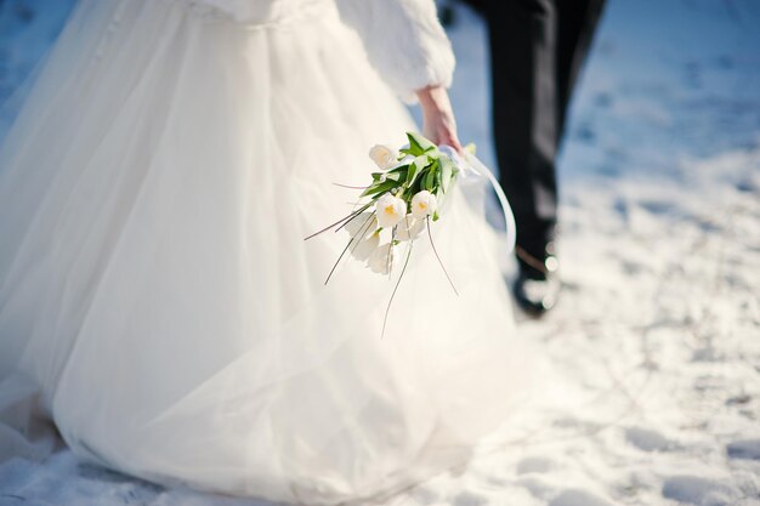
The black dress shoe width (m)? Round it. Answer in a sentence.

The span of the black dress shoe from edge to edge is 0.1 metres.

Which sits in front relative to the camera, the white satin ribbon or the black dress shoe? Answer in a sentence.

Looking at the white satin ribbon and the black dress shoe, what sits nearer the lens is the white satin ribbon.

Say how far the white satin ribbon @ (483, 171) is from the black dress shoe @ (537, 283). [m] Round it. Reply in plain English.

Straight-line distance, the white satin ribbon @ (483, 171) to the black dress shoe @ (537, 283): 0.8 metres.

